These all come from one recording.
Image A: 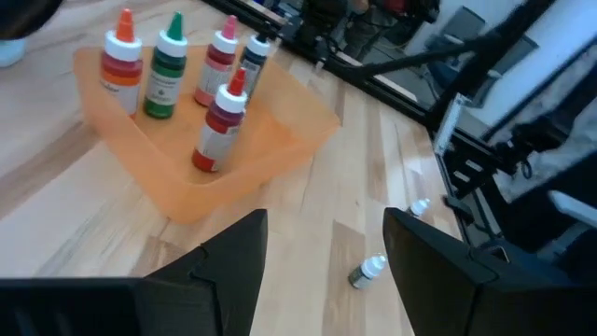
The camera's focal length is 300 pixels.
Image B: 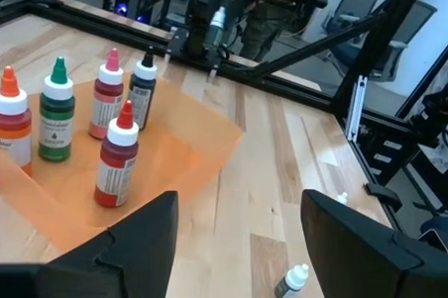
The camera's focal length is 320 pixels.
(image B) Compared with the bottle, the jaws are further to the right in the image.
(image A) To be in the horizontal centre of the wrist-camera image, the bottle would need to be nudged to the right.
